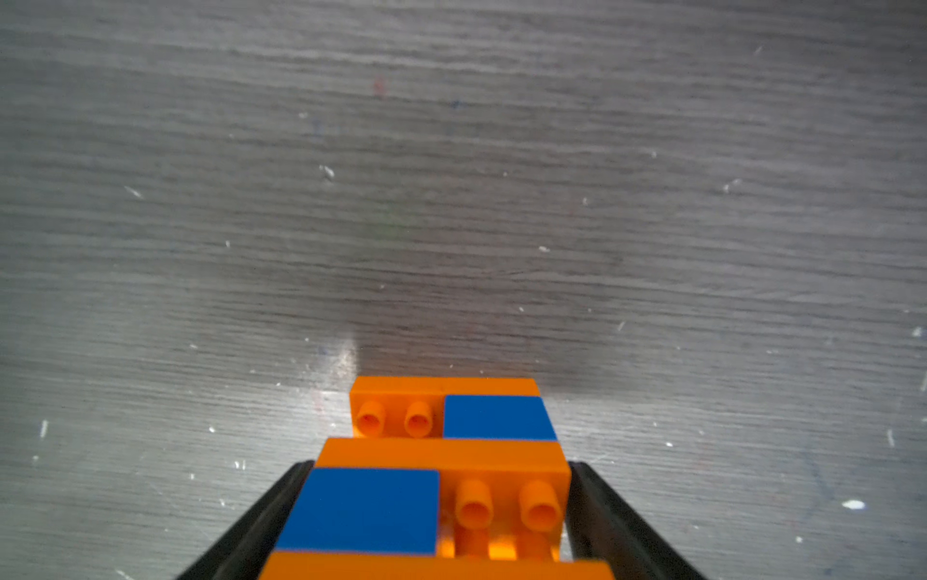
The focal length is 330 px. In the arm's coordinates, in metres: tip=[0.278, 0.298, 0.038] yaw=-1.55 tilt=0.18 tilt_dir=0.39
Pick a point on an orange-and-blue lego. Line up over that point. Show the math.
Orange-and-blue lego: at (442, 452)
Spot straight below the gripper: (459, 417)
Error right in the image ~ -0.003 m
Error up in the image ~ 0.016 m (measured in the arm's xy plane; from this camera angle, the point appears below the landing spot)
Image right, in the arm's axes = (cos(yaw), sin(yaw)) = (cos(-1.55), sin(-1.55)) = (0.021, -1.000)
Image up, in the arm's axes = (-sin(yaw), cos(yaw)) = (1.000, 0.021)
Move = error right * image right + error up * image up = -0.003 * (0.021, -1.000) + 0.016 * (1.000, 0.021) = (0.016, 0.003) m
Goal = tip + move = (0.278, 0.298) + (0.016, 0.003) = (0.294, 0.301) m
Distance to move = sqrt(0.016**2 + 0.003**2) = 0.016 m
Lined up before the move (within 0.02 m)? 0.016 < 0.02, so yes
